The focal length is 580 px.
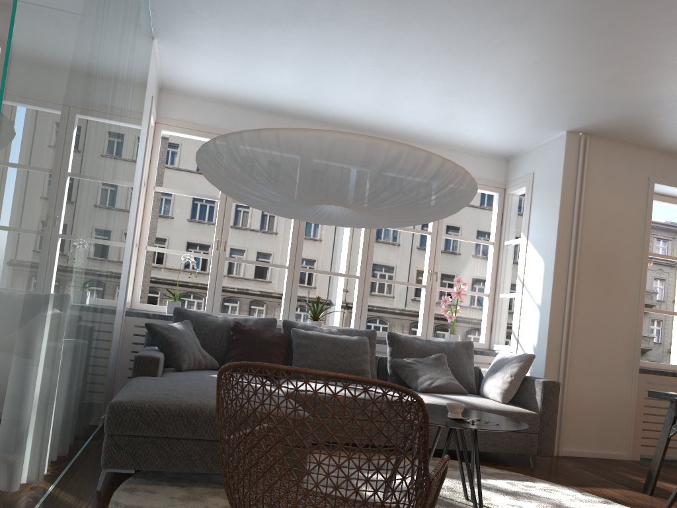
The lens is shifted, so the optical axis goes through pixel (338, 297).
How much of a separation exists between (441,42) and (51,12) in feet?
9.06

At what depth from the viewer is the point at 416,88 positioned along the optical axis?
15.0 feet

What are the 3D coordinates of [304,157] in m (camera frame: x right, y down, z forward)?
(-0.14, -0.59, 2.46)

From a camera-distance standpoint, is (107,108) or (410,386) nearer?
(107,108)

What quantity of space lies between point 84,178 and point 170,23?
2071 mm

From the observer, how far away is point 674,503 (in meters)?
3.45

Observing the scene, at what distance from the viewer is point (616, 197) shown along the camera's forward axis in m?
5.20

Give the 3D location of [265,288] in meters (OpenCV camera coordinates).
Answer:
(-7.46, -0.95, 59.72)

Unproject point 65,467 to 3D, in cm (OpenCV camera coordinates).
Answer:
(-134, 84, 288)

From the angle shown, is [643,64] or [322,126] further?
[322,126]

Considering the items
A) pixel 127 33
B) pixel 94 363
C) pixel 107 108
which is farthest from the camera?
pixel 94 363

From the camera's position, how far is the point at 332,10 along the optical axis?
11.8ft

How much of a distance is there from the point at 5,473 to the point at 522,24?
350 cm

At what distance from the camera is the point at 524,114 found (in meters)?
4.84

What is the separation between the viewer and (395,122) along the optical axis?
5.33 metres

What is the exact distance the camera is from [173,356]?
4.03 m

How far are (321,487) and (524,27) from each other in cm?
294

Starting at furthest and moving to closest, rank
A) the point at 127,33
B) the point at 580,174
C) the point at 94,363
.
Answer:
1. the point at 580,174
2. the point at 94,363
3. the point at 127,33

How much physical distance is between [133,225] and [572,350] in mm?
3777

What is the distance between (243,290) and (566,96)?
5669 centimetres

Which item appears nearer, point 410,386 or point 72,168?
point 72,168

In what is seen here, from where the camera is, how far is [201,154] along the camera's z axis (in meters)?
2.78

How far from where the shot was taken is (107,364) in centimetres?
400
